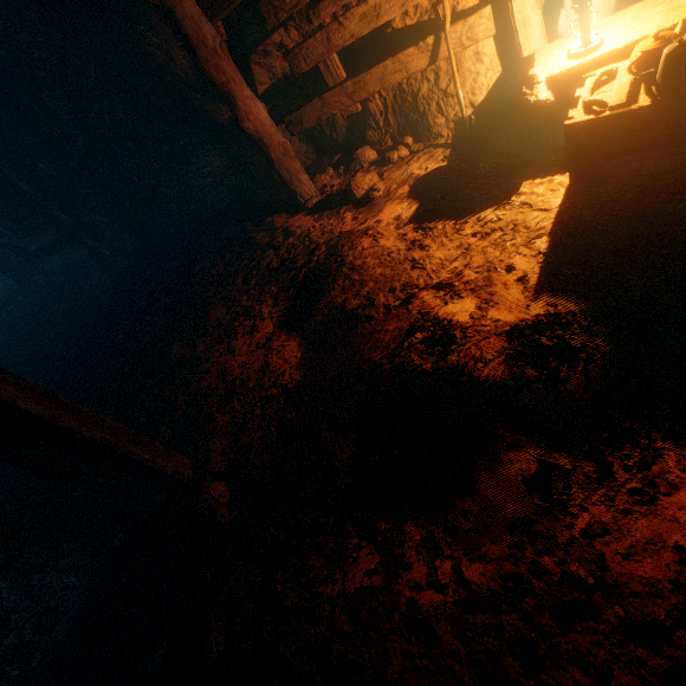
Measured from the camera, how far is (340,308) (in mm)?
3443

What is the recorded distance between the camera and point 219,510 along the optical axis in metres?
2.82

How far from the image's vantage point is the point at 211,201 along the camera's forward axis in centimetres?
699

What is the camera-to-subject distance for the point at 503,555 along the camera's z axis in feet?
6.41

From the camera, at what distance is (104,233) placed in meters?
7.97

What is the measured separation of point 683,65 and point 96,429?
4.29m

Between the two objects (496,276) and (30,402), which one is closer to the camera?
(30,402)

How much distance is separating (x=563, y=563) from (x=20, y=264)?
521 inches

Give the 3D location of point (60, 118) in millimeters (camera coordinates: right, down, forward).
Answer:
(-4542, -3613, 5998)

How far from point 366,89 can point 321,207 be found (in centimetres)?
147

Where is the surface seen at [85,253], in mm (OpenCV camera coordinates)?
(-6516, -2269, 9469)

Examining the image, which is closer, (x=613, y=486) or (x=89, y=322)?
(x=613, y=486)

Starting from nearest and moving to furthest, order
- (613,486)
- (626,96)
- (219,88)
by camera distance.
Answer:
1. (613,486)
2. (626,96)
3. (219,88)

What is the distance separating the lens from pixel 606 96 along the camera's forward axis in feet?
8.70

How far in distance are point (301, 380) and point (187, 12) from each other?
12.9 feet

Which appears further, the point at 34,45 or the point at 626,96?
the point at 34,45

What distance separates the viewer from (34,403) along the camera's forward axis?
2.27m

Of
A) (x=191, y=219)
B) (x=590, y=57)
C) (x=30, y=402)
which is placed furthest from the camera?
(x=191, y=219)

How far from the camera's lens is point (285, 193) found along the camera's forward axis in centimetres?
605

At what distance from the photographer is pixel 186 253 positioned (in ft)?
21.7

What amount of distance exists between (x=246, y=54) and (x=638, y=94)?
4.33m

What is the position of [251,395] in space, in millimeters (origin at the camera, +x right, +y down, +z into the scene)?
(-862, 492, 3547)

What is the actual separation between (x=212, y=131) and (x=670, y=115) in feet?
19.0
